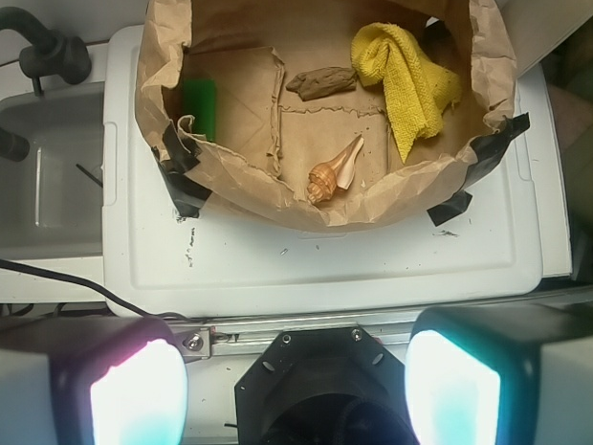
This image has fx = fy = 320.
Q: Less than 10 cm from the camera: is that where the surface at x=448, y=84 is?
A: No
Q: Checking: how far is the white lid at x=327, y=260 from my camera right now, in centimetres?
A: 28.6 cm
